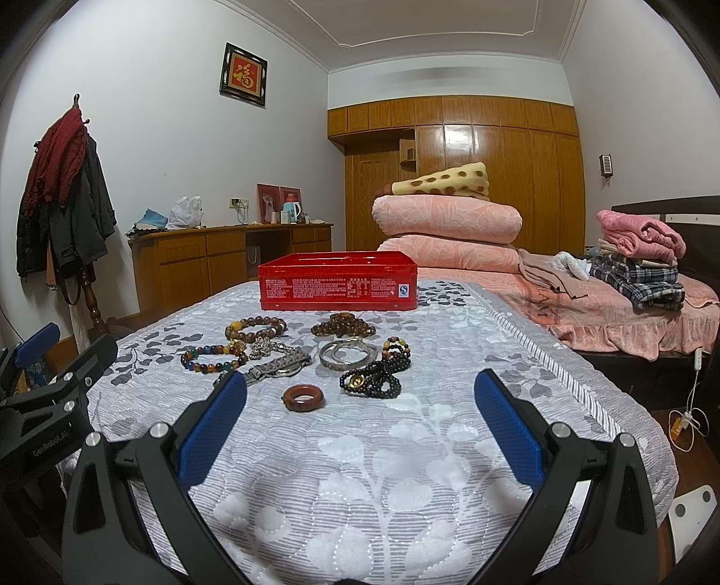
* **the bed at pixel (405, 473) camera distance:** 12.0 centimetres
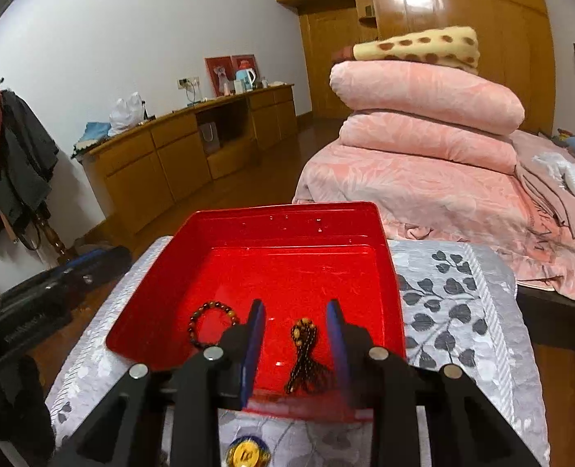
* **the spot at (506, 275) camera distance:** 23.0 centimetres
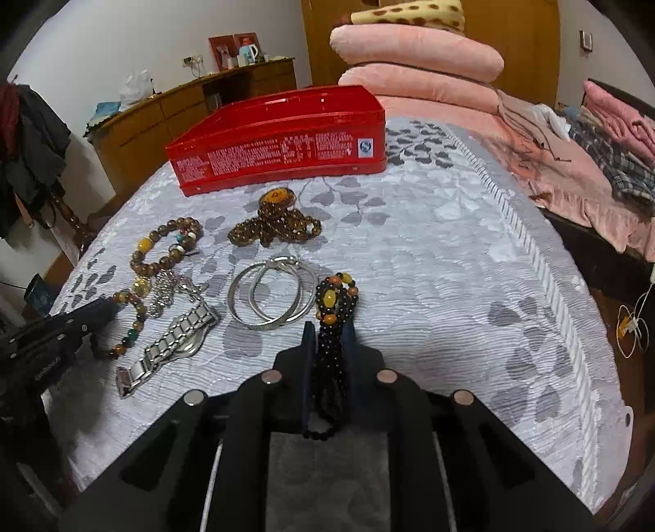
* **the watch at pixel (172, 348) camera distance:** 12.7 centimetres
